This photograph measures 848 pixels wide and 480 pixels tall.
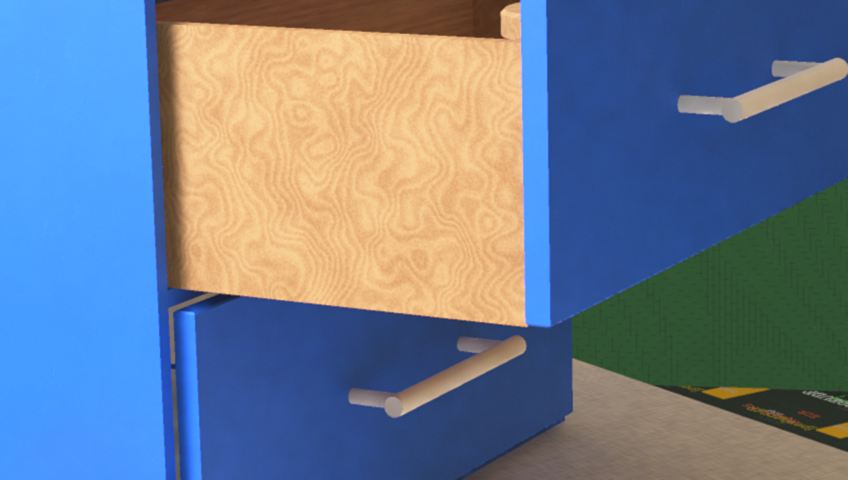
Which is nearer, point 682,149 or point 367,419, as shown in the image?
point 682,149

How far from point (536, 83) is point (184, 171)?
0.621ft

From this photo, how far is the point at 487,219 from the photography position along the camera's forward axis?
1.15 meters

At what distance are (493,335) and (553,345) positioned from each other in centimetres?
7.9

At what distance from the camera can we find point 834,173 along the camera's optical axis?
1.43 m

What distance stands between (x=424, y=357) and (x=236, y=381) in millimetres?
186

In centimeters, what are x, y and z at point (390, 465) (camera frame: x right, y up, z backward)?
(-1.8, -11.9, -140.9)

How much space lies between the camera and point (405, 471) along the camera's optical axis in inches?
56.06

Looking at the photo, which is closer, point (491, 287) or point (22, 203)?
point (491, 287)

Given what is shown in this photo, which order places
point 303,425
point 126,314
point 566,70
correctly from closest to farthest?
point 566,70 < point 126,314 < point 303,425

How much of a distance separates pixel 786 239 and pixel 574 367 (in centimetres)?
280.5

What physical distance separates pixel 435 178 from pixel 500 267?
0.05m

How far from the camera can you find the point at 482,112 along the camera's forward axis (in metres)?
1.14

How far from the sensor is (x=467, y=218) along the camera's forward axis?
115.4cm

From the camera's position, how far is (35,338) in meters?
1.26

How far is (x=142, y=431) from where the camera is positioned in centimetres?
124.5

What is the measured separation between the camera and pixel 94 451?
4.137 ft

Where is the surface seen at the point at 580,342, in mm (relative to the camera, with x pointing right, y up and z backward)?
(271, -177, -4612)

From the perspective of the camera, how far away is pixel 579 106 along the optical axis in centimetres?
114.9

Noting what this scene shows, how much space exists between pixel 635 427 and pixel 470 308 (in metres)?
0.46

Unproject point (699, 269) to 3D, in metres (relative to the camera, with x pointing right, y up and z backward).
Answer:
(0.470, -0.050, -4.541)

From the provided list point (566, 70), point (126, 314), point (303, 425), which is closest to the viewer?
point (566, 70)
